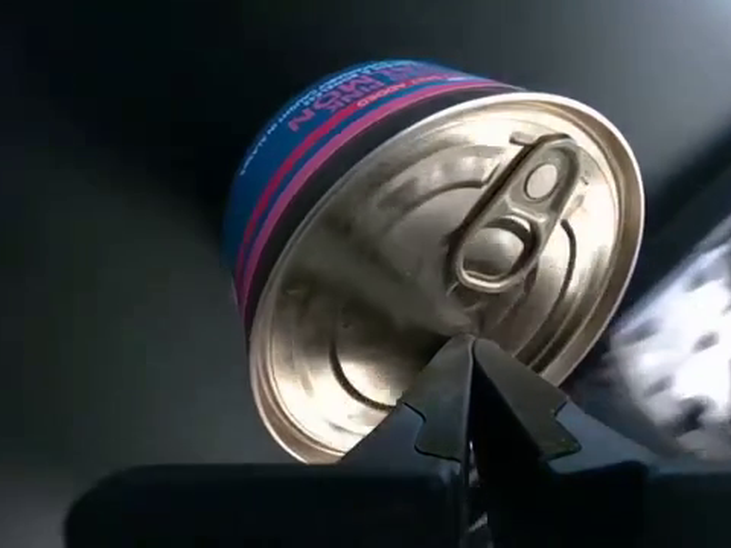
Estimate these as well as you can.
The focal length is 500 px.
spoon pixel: Not visible
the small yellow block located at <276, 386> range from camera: No small yellow block visible
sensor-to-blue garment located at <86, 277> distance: Blue garment not visible
pixel of the gold pull-tab lid: <437, 251>
